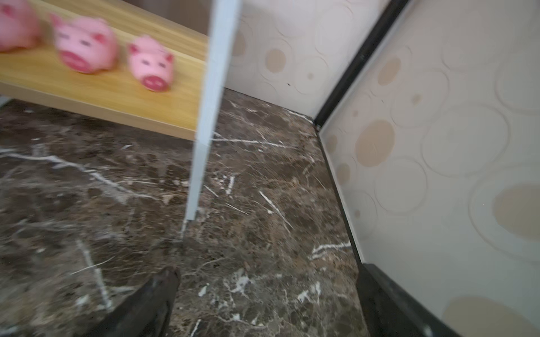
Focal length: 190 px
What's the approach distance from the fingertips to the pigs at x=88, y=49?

around 94mm

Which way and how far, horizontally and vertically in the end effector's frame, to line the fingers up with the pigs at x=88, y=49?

133mm left, then 99mm up

